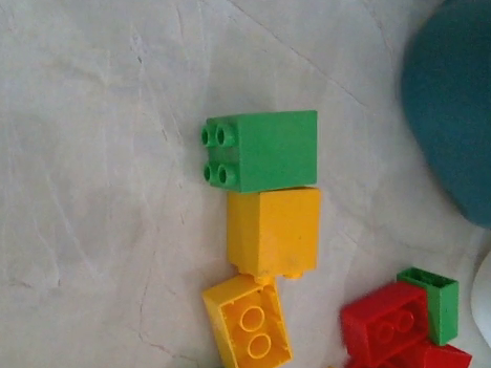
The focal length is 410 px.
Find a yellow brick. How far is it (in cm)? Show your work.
Position in the image: (274, 224)
Endpoints: (227, 234), (318, 234)
Span in the image = 318 - 227 = 91 px
Actual span ≈ 4.3 cm
Depth = focal length × actual span / span in the image = 410 × 4.3 / 91 = 19.4 cm
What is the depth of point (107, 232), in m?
0.182
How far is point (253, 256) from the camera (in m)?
0.183
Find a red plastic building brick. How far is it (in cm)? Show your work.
Position in the image: (383, 323)
Endpoints: (345, 344), (426, 302)
Span in the image = √((426 - 345)² + (344 - 302)²) = 91 px
Actual span ≈ 5.4 cm
Depth = focal length × actual span / span in the image = 410 × 5.4 / 91 = 24.3 cm
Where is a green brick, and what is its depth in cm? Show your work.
Position in the image: (262, 151)
Endpoints: (209, 155), (315, 149)
Span in the image = √((315 - 209)² + (155 - 149)²) = 106 px
Actual span ≈ 4.7 cm
Depth = focal length × actual span / span in the image = 410 × 4.7 / 106 = 18.2 cm
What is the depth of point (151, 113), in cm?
17.8
